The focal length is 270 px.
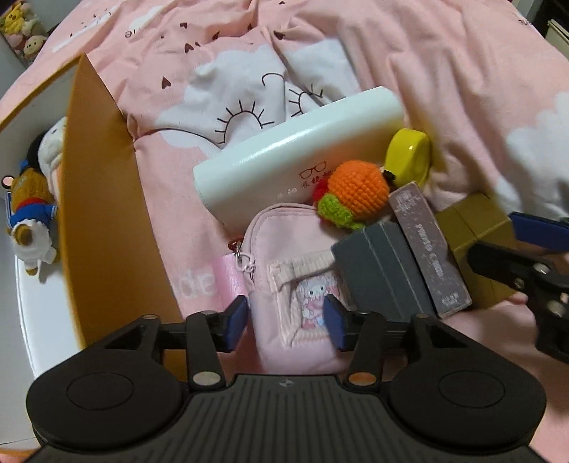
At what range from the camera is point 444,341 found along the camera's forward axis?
0.244ft

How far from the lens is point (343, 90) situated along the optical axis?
0.197 metres

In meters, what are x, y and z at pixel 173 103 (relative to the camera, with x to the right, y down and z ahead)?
(-0.104, -0.126, 0.211)

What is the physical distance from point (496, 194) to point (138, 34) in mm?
510

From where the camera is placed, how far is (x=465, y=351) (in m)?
0.061

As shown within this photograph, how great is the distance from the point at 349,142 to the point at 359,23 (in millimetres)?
120

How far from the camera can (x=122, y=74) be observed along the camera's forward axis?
0.253 m

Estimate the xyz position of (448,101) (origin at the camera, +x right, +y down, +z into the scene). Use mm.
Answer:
(117, -97, 143)

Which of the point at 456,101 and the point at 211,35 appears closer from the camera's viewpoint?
the point at 456,101

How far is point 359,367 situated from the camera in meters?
0.065

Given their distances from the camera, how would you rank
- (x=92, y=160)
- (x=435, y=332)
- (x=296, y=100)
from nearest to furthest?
(x=435, y=332), (x=92, y=160), (x=296, y=100)

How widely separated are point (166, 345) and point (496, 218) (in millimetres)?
182

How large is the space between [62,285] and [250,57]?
29.1 cm

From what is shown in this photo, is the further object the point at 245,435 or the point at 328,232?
the point at 328,232

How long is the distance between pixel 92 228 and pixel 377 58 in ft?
0.760

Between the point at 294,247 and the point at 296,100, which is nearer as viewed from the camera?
the point at 294,247

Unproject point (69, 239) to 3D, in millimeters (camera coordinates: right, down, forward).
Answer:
(-90, 1, 84)

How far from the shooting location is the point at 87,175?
0.388ft

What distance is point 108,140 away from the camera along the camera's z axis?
0.167 m

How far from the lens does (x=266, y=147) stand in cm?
16.6

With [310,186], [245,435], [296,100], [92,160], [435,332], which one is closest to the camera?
[245,435]

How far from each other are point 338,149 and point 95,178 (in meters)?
0.160

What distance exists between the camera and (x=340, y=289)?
0.152 metres
